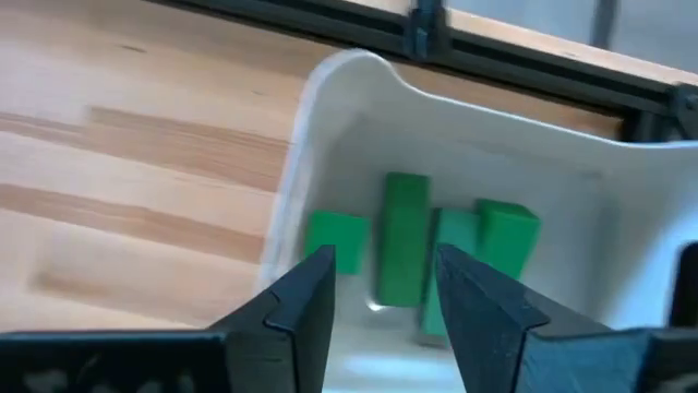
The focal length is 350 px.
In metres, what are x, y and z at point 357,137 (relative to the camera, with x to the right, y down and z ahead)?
(0.000, -0.037, 0.218)

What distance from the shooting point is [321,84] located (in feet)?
0.469

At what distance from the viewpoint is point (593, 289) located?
8.52 inches

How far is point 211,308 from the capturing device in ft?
0.693

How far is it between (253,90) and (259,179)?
0.056 meters

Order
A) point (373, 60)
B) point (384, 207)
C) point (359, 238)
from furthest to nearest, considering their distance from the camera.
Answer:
point (384, 207), point (359, 238), point (373, 60)

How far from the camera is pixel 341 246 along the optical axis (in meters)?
0.189

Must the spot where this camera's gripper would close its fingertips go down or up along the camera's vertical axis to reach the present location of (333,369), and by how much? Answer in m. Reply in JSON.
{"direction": "down", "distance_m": 0.087}

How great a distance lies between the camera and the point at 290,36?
22.2 cm

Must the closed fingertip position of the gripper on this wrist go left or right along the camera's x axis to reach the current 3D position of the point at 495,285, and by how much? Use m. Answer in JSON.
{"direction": "right", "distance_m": 0.020}

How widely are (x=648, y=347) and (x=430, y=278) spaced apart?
17.4 centimetres

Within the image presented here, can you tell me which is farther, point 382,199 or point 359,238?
point 382,199

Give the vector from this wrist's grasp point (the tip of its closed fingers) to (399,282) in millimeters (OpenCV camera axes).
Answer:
(14, 31, 96)

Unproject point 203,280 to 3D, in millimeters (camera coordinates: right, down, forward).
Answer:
(-92, 50, 212)

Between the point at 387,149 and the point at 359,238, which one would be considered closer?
the point at 359,238

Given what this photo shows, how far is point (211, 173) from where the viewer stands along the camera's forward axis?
0.705 feet

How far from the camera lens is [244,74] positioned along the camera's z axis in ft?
0.718

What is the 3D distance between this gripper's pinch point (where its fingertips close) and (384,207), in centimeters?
10.2

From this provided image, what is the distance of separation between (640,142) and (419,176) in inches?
5.64

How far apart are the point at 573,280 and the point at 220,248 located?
22.0 cm

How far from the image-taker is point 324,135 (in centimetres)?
20.3

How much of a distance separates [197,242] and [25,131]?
0.121m

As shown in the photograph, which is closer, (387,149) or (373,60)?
(373,60)

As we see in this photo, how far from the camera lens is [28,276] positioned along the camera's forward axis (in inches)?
8.04

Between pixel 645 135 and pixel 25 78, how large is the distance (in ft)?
1.246

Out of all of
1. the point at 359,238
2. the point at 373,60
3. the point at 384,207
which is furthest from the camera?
the point at 384,207

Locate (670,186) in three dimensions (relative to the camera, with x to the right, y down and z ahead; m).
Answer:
(0.155, -0.005, 0.173)
